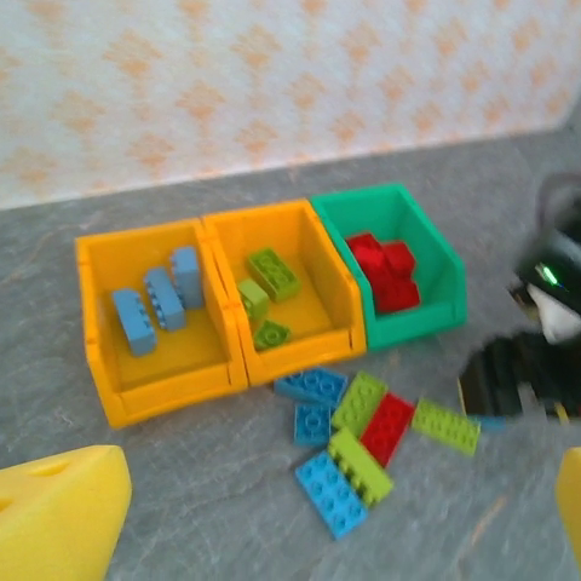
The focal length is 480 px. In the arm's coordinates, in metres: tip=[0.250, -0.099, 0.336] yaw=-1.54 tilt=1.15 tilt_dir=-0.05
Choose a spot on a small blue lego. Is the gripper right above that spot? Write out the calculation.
Small blue lego: at (165, 299)
Where the gripper would land: below the picture
Gap right in the picture ≈ -0.131 m
Gap up in the picture ≈ 0.266 m
Picture right, in the arm's axes = (cos(yaw), sin(yaw)) = (cos(-1.54), sin(-1.54)) = (0.031, -1.000)
Picture up, in the arm's axes = (-sin(yaw), cos(yaw)) = (1.000, 0.031)
Move = gap right × picture right + gap up × picture up = -0.131 × (0.031, -1.000) + 0.266 × (1.000, 0.031) = (0.262, 0.139) m
New position = tip + move = (0.250, -0.099) + (0.262, 0.139) = (0.512, 0.040) m
Length of the move = √(0.262² + 0.139²) = 0.297 m
Lined up (within 0.02 m)? 0.297 ≥ 0.02, so no
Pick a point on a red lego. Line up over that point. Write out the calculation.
Red lego: at (391, 420)
Where the gripper would land: below the picture
Gap right in the picture ≈ 0.096 m
Gap up in the picture ≈ 0.157 m
Picture right, in the arm's axes = (cos(yaw), sin(yaw)) = (cos(-1.54), sin(-1.54)) = (0.031, -1.000)
Picture up, in the arm's axes = (-sin(yaw), cos(yaw)) = (1.000, 0.031)
Move = gap right × picture right + gap up × picture up = 0.096 × (0.031, -1.000) + 0.157 × (1.000, 0.031) = (0.160, -0.091) m
New position = tip + move = (0.250, -0.099) + (0.160, -0.091) = (0.410, -0.190) m
Length of the move = √(0.160² + (-0.091)²) = 0.184 m
Lined up to begin with (within 0.02 m)? 0.184 ≥ 0.02, so no
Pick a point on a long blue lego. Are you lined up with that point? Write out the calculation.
Long blue lego: at (334, 499)
Where the gripper would land: below the picture
Gap right in the picture ≈ 0.043 m
Gap up in the picture ≈ 0.086 m
Picture right, in the arm's axes = (cos(yaw), sin(yaw)) = (cos(-1.54), sin(-1.54)) = (0.031, -1.000)
Picture up, in the arm's axes = (-sin(yaw), cos(yaw)) = (1.000, 0.031)
Move = gap right × picture right + gap up × picture up = 0.043 × (0.031, -1.000) + 0.086 × (1.000, 0.031) = (0.087, -0.040) m
New position = tip + move = (0.250, -0.099) + (0.087, -0.040) = (0.337, -0.139) m
Length of the move = √(0.087² + (-0.040)²) = 0.096 m
Lined up (within 0.02 m)? 0.096 ≥ 0.02, so no
